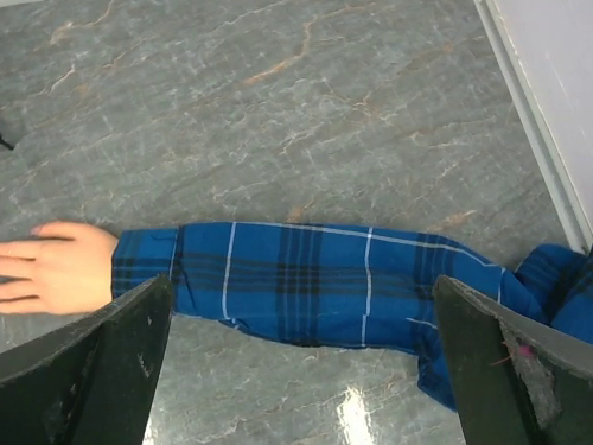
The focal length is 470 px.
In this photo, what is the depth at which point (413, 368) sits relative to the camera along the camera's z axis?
429mm

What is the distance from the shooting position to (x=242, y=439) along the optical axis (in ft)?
1.358

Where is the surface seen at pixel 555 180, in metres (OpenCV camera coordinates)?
(0.276, -0.044, 0.483)

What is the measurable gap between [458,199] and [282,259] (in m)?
0.197

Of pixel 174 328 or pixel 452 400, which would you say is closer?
pixel 452 400

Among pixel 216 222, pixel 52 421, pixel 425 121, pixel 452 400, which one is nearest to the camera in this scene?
pixel 52 421

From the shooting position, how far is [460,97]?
1.691 ft

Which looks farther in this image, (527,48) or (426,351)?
(527,48)

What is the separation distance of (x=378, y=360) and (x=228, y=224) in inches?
7.46

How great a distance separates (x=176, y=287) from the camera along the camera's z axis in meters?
0.405

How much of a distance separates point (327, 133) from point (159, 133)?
0.602ft

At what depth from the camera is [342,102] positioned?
0.516 m

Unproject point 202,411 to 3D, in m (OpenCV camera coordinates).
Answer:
(-0.086, 0.172, 0.422)

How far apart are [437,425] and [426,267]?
143 mm

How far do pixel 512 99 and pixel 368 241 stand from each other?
250 millimetres

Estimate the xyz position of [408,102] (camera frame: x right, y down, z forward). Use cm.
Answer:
(12.6, -13.4, 51.5)

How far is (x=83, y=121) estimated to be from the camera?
51.5cm

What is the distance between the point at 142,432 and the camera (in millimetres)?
122

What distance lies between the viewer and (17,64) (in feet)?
1.769

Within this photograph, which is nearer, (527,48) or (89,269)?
(89,269)

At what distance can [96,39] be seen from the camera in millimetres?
547

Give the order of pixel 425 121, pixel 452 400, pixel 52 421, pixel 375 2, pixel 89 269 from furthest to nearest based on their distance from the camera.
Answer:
pixel 375 2
pixel 425 121
pixel 89 269
pixel 452 400
pixel 52 421

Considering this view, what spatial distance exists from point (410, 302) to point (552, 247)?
0.148 m
